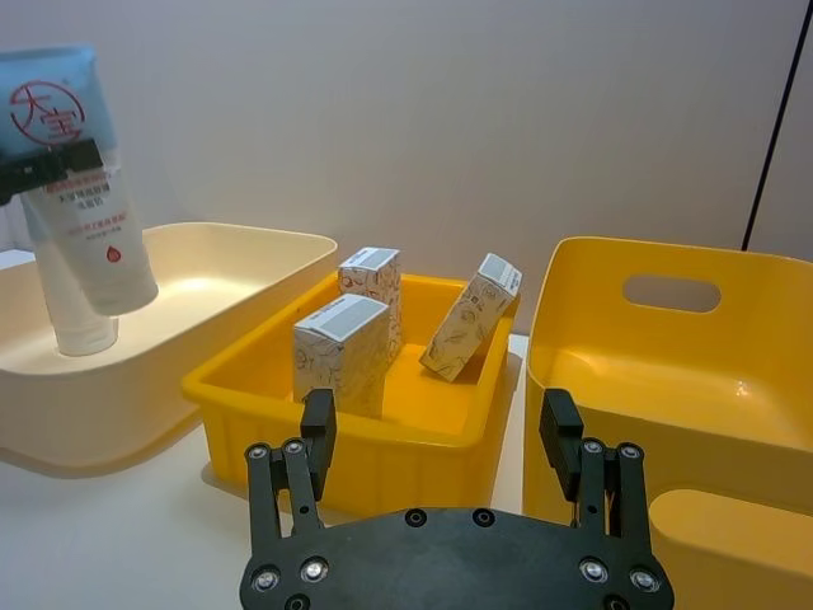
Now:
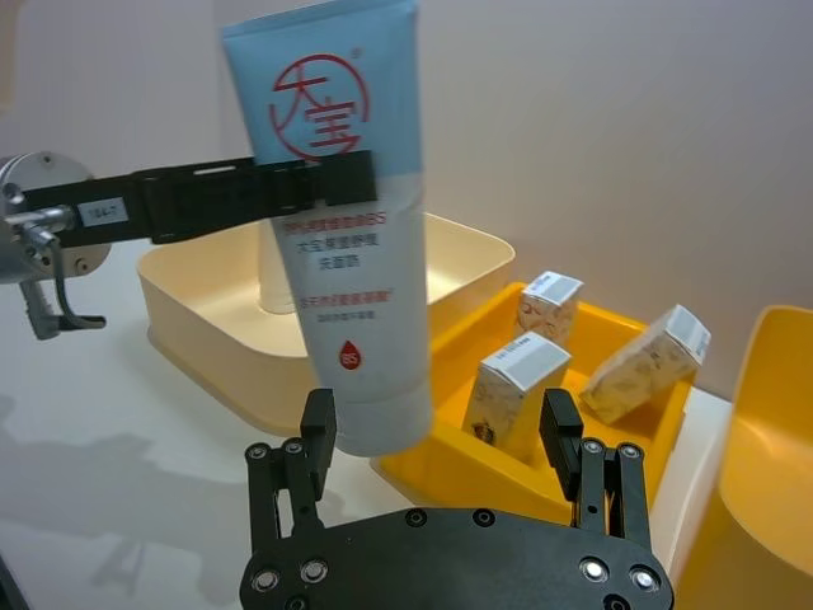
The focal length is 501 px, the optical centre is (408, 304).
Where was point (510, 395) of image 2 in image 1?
[329, 352]
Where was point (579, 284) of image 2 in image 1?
[397, 252]
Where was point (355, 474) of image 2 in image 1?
[187, 492]
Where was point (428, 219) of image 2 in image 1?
[246, 232]
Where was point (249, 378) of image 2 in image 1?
[29, 414]
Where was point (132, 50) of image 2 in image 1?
out of view
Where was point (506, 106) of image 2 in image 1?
[297, 102]
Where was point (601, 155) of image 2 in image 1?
[395, 134]
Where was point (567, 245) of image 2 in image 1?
[385, 228]
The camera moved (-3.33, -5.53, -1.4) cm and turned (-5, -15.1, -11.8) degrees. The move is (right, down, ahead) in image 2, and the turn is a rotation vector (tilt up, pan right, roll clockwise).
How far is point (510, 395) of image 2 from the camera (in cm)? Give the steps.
In image 1: (329, 352)
Lens distortion: small
Corrected for the turn = (329, 352) rotated by (5, 15.1, 11.8) degrees = (458, 305)
Parallax in y = 305 - 395 = -90 px
Pixels from centre = 305 - 304 = 1 px
Depth = (focal length * move down - pixels from centre * move ahead) / parallax = (501 * (-5.53) - 1 * (-1.4)) / (-90) = (-2770.53 - (-1.4)) / (-90) = -2769.13 / (-90) = 30.8 cm
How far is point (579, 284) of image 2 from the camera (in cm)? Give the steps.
In image 1: (397, 252)
Lens distortion: small
Corrected for the turn = (397, 252) rotated by (5, 15.1, 11.8) degrees = (548, 218)
Parallax in y = 218 - 284 = -66 px
Pixels from centre = 218 - 304 = -86 px
Depth = (focal length * move down - pixels from centre * move ahead) / parallax = (501 * (-5.53) - (-86) * (-1.4)) / (-66) = (-2770.53 - 120.4) / (-66) = -2890.93 / (-66) = 43.8 cm
